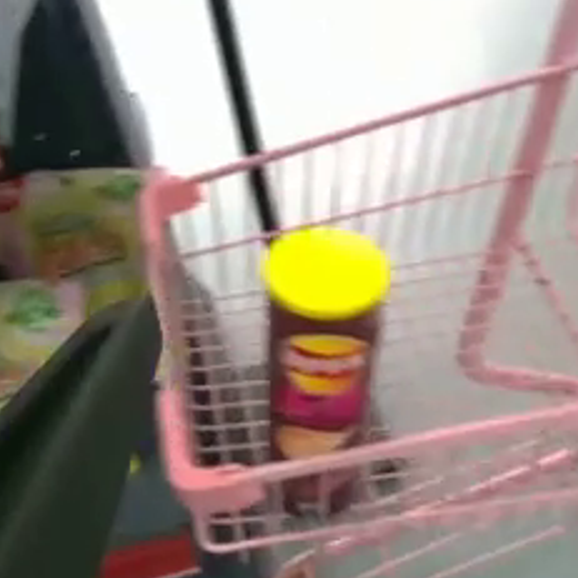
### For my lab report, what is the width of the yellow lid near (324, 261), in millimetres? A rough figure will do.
69 mm

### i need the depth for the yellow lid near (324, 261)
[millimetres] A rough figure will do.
467 mm

